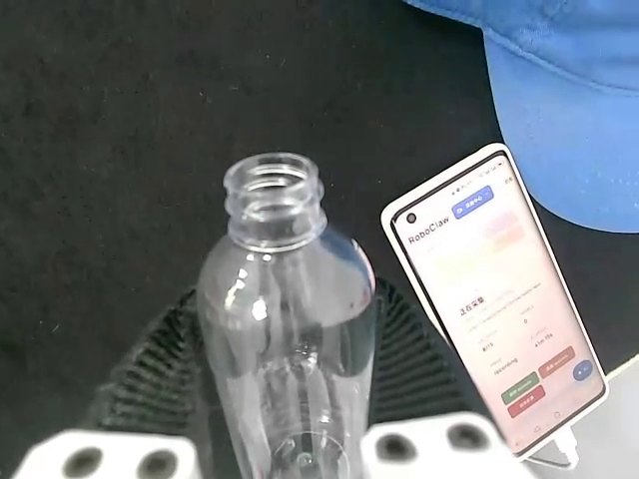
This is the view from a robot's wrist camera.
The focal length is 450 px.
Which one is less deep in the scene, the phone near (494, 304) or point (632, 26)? point (632, 26)
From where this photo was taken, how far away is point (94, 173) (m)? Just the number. 0.196
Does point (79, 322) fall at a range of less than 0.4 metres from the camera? Yes
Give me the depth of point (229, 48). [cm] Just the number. 20.4
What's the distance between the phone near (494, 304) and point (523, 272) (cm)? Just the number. 2.3
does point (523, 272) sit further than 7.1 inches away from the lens Yes
